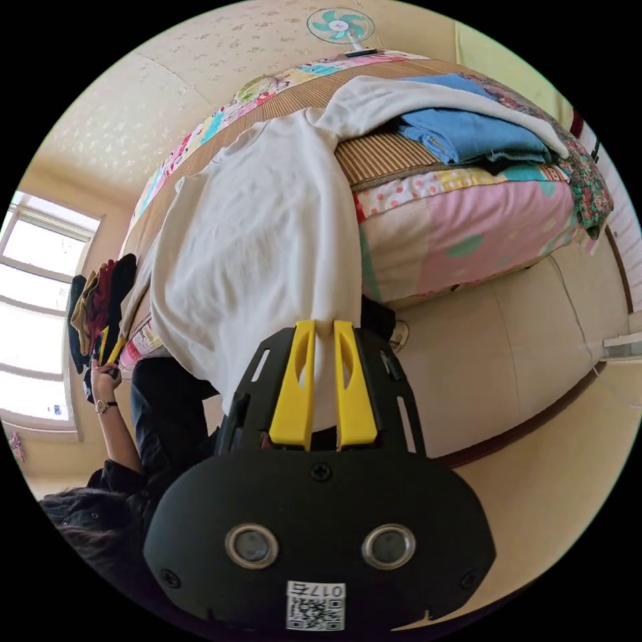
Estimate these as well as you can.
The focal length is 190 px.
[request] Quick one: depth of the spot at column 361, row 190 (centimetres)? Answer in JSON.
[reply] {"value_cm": 23.6}
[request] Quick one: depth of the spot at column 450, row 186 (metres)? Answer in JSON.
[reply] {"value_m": 0.197}
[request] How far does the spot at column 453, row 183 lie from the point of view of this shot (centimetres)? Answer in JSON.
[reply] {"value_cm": 19.4}
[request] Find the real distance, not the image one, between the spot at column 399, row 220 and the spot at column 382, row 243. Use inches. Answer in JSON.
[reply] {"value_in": 1.8}
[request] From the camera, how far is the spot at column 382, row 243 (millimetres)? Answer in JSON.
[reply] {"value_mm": 262}
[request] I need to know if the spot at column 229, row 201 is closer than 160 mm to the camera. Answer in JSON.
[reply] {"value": false}
